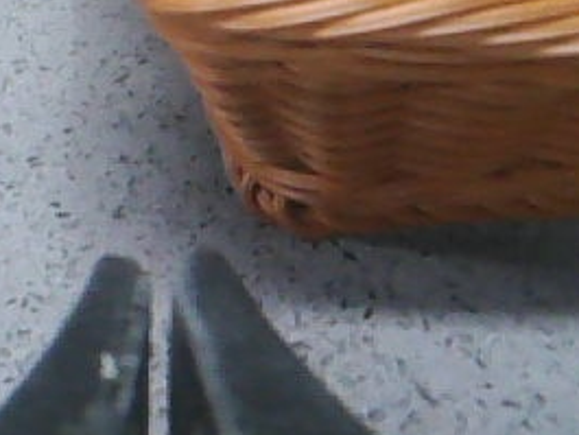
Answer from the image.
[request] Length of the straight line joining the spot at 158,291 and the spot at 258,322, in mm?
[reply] 11mm
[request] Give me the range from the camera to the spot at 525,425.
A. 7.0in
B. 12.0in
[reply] A.
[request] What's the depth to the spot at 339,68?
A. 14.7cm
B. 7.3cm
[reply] A.
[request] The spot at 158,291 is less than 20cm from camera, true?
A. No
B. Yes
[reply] B.
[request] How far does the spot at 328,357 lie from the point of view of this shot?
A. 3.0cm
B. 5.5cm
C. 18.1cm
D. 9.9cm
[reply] C.
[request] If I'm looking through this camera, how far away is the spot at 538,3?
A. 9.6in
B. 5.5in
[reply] B.
